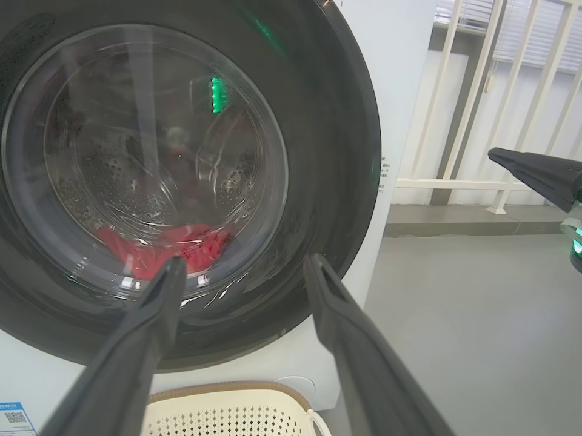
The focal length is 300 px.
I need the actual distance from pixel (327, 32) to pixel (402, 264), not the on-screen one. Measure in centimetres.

107.0 centimetres

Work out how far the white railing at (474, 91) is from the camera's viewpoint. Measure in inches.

59.5 inches

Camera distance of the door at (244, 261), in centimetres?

38.7 centimetres

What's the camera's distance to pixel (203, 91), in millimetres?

314 millimetres

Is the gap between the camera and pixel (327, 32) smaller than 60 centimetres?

Yes

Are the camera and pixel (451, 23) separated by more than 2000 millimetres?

No

